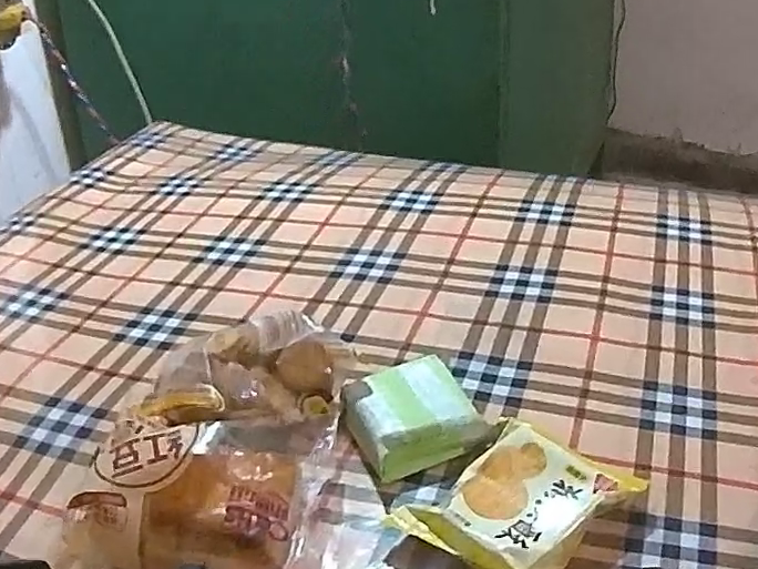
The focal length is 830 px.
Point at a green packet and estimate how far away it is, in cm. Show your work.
Location: (411, 415)
Edge pixels: (354, 441), (464, 393)
Size in pixels = sqrt((464 - 354)**2 + (441 - 393)**2) = 120 px
Physical size ~ 5.2 cm
Distance = focal length * physical size / size in pixels = 830 * 5.2 / 120 = 36.0 cm
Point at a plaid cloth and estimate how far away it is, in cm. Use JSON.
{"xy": [682, 335], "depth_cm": 43.6}
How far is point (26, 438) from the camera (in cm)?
37.0
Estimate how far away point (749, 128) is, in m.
1.462
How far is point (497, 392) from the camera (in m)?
0.397
